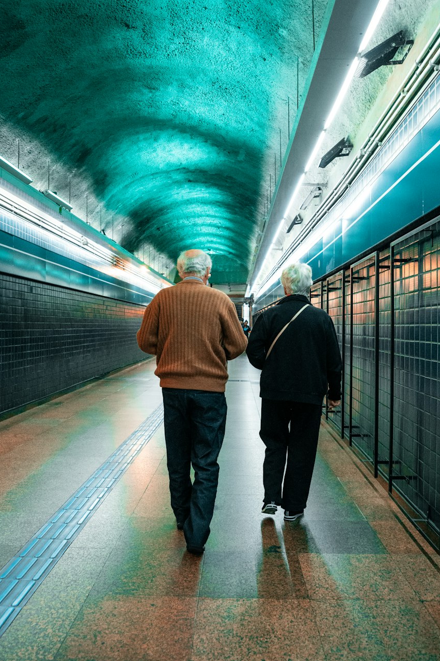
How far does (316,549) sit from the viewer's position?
8.81 feet

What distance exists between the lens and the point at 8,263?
245 inches

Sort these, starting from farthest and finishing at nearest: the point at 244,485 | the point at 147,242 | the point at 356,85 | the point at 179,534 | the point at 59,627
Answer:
1. the point at 147,242
2. the point at 356,85
3. the point at 244,485
4. the point at 179,534
5. the point at 59,627

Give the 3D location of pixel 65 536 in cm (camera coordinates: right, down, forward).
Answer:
(-86, 115, 282)

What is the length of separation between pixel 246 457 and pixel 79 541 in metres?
2.08

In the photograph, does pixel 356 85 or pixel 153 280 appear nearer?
pixel 356 85

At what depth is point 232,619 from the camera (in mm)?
2028

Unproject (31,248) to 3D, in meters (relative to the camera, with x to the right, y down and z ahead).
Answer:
(-2.64, -1.15, 7.05)

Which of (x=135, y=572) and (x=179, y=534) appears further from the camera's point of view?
(x=179, y=534)

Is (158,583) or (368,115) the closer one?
(158,583)

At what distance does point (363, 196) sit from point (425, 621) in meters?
3.97

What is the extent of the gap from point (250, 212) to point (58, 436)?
987 centimetres

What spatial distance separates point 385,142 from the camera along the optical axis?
14.4 feet

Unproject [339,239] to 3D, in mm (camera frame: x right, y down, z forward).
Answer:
(1454, -1118, 6115)

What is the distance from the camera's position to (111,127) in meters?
7.61

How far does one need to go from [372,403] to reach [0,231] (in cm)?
464

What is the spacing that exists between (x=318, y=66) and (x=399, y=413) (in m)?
2.47

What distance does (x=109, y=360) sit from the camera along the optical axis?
42.0ft

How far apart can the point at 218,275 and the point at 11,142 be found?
83.7 feet

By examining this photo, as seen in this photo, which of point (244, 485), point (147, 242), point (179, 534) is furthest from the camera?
point (147, 242)

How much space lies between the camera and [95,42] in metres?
5.43

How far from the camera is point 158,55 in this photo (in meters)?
5.92

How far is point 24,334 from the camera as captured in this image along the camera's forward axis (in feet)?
23.0
